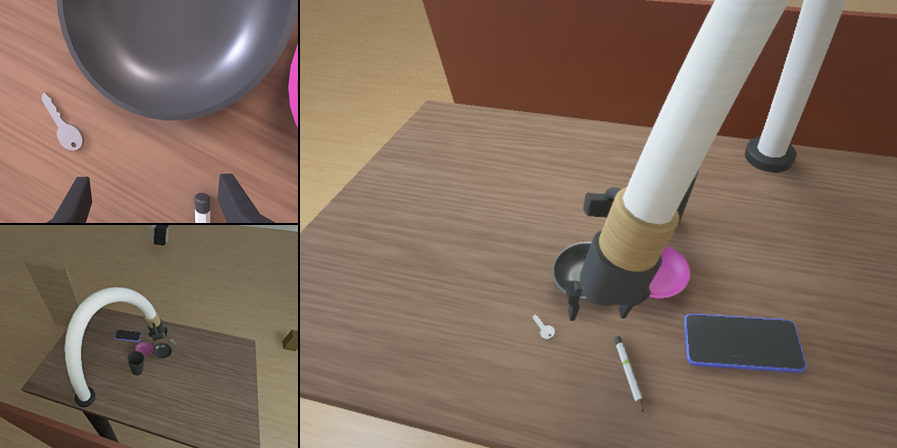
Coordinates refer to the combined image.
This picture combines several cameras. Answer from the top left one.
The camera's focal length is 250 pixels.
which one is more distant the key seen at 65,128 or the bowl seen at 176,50 I'd go with the key.
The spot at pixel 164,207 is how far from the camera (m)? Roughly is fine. Around 0.17m.
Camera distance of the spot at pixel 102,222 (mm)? 188mm or so.
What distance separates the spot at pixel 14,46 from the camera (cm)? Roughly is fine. Close to 15cm.
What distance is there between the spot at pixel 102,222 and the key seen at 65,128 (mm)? About 80mm apart.
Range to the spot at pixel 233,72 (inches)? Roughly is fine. Approximately 4in.
